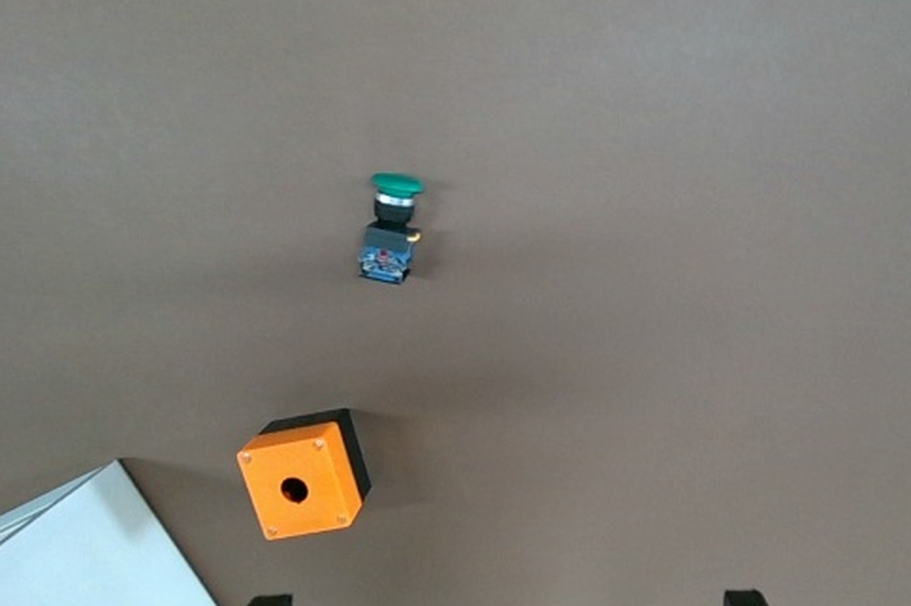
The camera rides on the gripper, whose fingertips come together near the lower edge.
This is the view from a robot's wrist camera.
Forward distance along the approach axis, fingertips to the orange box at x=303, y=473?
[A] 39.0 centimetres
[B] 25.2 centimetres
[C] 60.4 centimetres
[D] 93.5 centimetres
A
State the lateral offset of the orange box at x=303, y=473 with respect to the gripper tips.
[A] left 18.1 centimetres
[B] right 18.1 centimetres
A
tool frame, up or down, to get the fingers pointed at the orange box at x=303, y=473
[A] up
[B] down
B
